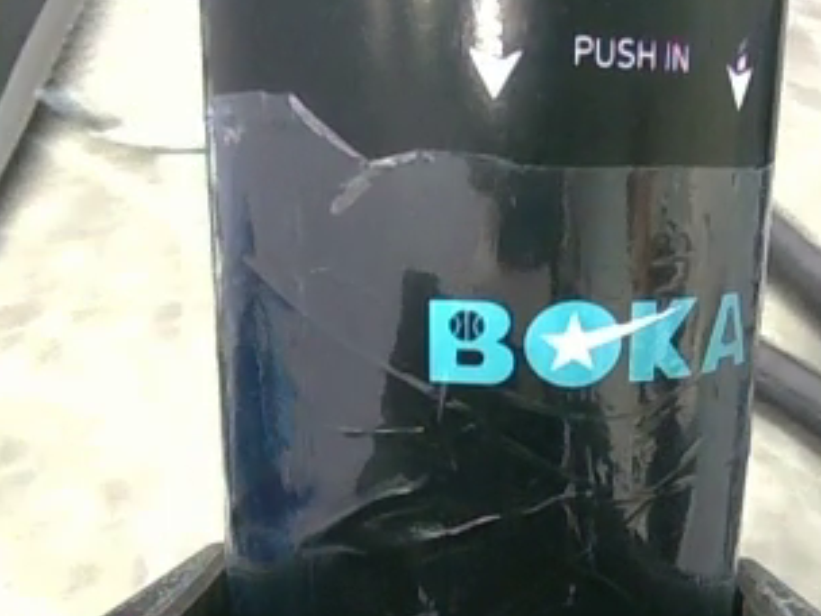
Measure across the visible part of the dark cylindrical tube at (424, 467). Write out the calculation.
Actual span: about 5.7 cm
Opposite edges: (228, 467), (744, 467)
Span in the image = 744 - 228 = 516 px
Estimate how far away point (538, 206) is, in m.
0.10
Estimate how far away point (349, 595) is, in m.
0.11
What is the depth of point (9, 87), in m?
0.55
